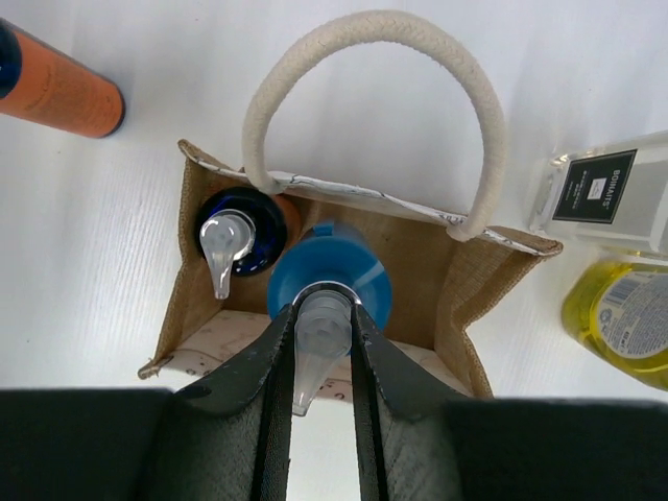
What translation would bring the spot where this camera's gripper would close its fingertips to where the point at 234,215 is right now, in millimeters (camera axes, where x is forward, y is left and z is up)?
(67, 49, 41)

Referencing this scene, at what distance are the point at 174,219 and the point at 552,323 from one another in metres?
0.372

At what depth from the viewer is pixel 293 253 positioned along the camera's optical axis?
0.192 meters

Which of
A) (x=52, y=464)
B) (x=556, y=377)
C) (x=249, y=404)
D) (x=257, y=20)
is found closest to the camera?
(x=52, y=464)

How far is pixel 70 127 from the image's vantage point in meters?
0.321

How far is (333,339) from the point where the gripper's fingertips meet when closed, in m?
0.012

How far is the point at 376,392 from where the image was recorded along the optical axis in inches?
3.02

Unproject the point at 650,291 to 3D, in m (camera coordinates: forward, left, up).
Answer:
(0.308, -0.242, -0.029)

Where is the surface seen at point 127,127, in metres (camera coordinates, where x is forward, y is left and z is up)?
(0.370, 0.188, 0.115)

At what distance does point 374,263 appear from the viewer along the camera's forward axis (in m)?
0.191

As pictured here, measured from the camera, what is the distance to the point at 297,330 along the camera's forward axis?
0.476ft

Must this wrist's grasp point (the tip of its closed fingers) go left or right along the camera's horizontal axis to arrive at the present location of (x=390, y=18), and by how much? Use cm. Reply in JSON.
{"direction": "right", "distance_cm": 2.3}

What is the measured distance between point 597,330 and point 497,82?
231mm

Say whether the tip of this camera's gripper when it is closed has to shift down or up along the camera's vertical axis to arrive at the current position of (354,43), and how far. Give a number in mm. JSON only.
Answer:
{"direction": "up", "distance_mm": 94}

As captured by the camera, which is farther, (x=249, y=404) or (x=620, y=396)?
(x=620, y=396)

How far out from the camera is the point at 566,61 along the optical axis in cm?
36.5

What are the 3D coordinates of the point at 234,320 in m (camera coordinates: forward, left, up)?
(0.331, 0.081, -0.054)

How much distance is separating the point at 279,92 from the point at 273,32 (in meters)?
0.249

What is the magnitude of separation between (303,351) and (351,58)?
0.305 metres

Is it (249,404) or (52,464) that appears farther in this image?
(249,404)

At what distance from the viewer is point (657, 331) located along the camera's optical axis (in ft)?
0.930

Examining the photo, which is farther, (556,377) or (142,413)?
(556,377)

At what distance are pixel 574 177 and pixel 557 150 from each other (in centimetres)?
6.3

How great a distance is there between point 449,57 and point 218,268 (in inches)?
5.45

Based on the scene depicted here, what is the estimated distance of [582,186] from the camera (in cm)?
30.8

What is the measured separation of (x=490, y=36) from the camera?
362 millimetres

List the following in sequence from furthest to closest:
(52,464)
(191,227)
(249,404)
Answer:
(191,227) → (249,404) → (52,464)
